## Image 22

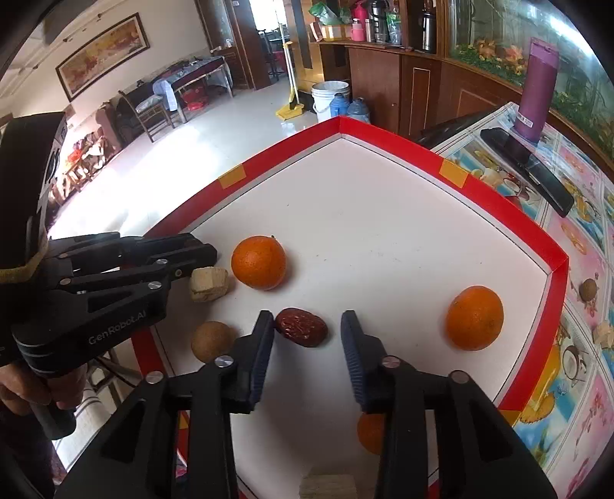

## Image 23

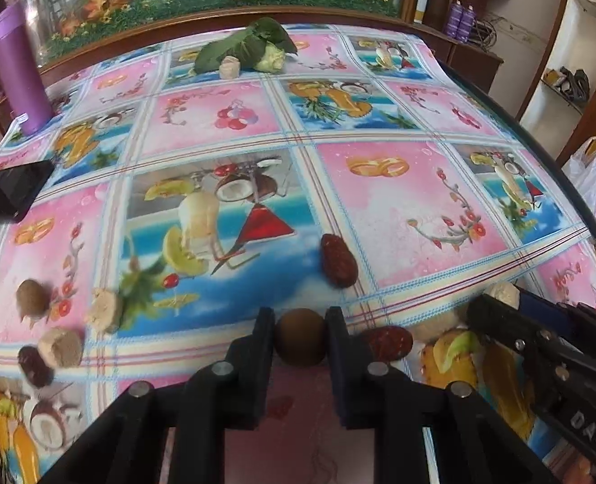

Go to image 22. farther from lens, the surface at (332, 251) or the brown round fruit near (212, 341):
The surface at (332, 251)
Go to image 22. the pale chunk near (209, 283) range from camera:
132 mm
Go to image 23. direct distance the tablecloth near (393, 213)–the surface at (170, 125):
211 mm
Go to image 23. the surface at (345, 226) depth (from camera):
168 mm
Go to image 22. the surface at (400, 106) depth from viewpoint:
1133 mm
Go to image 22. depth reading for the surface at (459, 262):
135 mm
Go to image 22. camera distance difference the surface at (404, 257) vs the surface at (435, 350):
36 mm
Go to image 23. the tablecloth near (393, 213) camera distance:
177 mm
